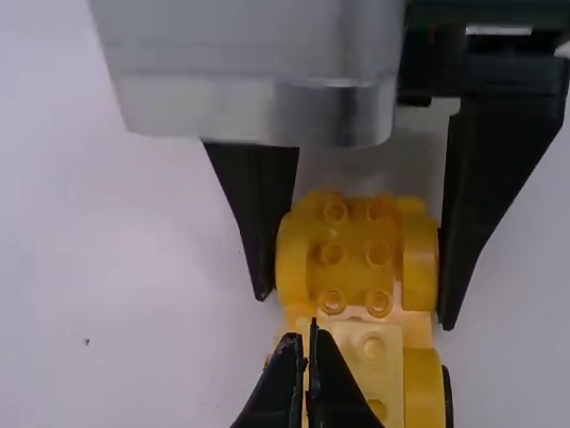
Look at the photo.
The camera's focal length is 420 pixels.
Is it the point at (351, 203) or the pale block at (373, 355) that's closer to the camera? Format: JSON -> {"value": "pale block at (373, 355)"}
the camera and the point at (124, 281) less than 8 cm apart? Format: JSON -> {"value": false}
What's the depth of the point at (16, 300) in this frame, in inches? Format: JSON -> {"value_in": 7.8}
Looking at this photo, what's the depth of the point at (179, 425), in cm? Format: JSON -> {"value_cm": 16.5}
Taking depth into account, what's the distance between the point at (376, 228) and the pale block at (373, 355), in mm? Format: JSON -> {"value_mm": 43}
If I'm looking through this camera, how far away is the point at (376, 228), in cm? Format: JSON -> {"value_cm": 14.5}
